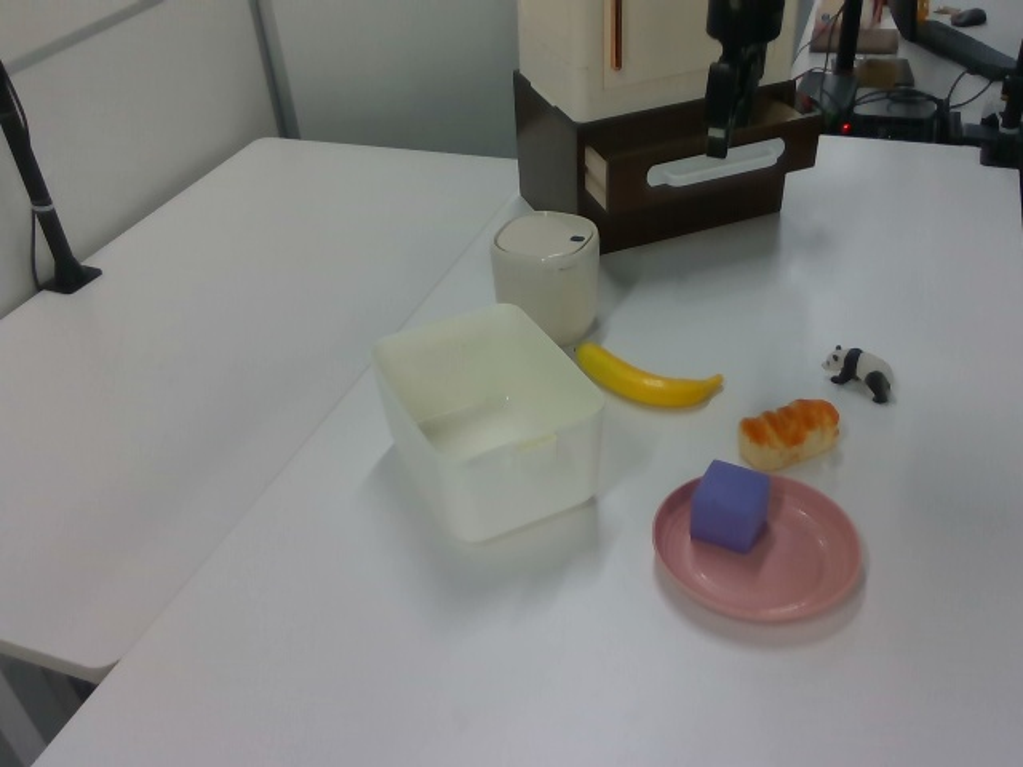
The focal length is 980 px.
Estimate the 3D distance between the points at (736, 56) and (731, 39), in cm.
1.8
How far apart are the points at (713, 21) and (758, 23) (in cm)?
4.6
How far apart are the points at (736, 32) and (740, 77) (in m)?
0.047
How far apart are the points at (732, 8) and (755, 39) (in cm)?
3.7
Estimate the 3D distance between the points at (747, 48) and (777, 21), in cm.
3.7
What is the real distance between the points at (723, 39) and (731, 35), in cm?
0.9
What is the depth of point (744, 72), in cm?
98.9
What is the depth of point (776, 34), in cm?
96.6
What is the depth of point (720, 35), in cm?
97.0
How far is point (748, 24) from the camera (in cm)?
95.0
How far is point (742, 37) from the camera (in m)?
0.959
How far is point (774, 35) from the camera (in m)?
0.965
